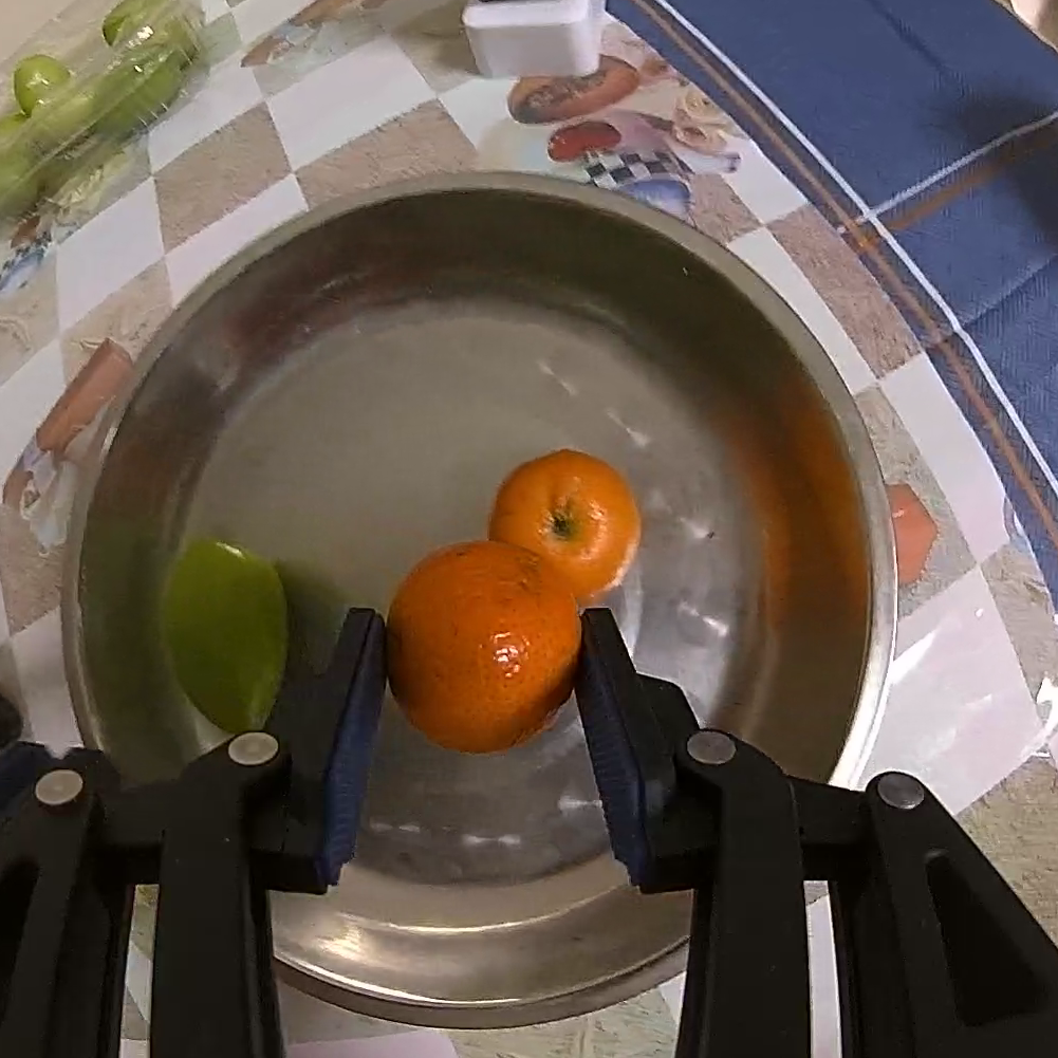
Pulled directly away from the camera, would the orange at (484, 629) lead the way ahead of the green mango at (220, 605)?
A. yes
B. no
B. no
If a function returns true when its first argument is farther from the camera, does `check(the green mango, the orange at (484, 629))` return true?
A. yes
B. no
A. yes
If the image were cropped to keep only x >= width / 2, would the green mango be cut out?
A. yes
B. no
A. yes
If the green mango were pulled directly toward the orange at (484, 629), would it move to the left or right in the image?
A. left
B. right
B. right
